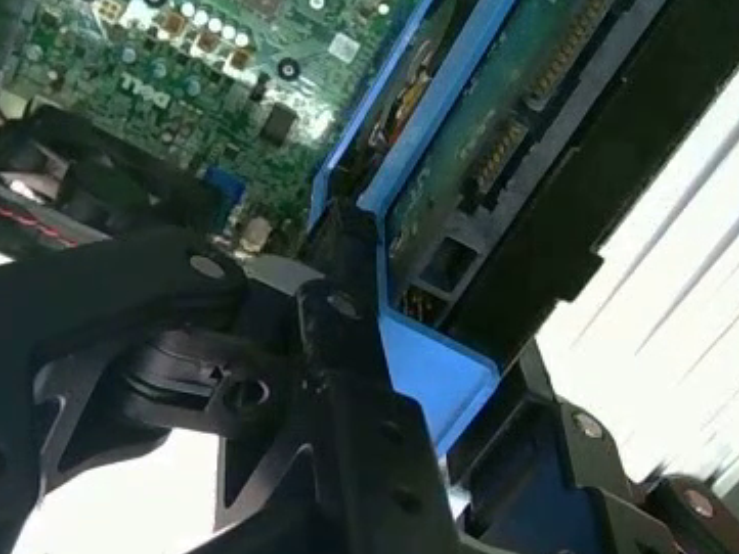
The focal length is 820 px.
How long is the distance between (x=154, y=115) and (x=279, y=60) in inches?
2.90

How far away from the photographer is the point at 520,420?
0.129m

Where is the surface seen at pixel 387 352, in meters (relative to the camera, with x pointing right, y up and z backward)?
(0.003, -0.011, -0.121)

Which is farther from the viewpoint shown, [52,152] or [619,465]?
[52,152]

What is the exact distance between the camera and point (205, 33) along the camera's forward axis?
16.34 inches

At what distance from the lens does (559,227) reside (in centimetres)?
12.2

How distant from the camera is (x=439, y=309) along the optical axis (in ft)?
0.424

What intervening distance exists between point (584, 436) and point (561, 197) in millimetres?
35

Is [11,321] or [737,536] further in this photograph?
[737,536]

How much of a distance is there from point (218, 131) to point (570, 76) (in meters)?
0.350

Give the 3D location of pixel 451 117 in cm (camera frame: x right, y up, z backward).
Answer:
(1.4, 2.8, -14.6)

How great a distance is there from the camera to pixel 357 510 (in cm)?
7.4

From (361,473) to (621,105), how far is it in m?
0.066

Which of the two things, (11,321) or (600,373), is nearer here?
(11,321)

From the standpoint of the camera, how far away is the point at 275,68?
0.429 metres

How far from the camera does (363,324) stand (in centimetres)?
11.2

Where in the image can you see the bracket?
(414,117)

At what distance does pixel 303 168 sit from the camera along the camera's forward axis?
45.2 cm
